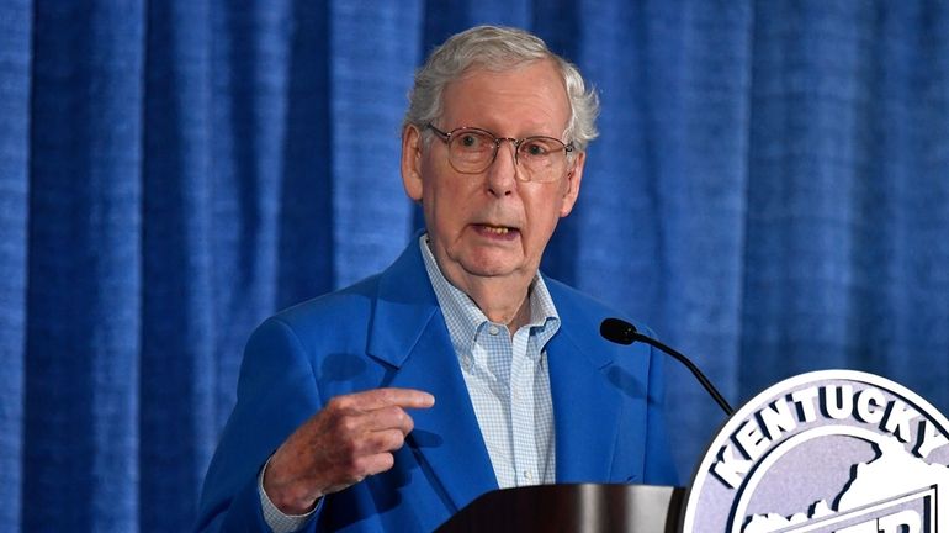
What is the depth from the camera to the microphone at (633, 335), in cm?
675.3
